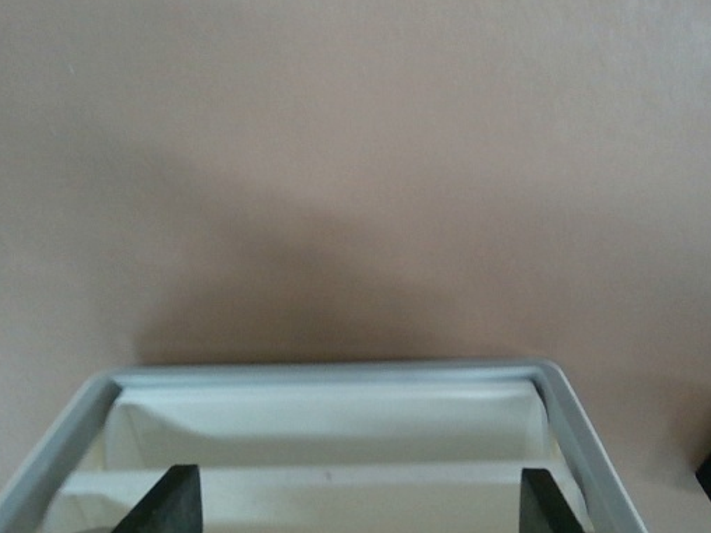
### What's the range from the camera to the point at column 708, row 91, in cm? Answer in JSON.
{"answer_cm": 26.0}

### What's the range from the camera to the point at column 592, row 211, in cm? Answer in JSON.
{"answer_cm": 28.9}

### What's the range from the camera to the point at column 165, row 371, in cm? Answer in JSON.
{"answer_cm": 33.8}

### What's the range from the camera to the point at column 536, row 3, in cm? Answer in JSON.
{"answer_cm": 25.0}

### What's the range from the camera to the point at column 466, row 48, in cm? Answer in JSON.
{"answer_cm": 26.0}

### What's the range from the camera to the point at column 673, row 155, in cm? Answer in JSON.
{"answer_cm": 27.4}

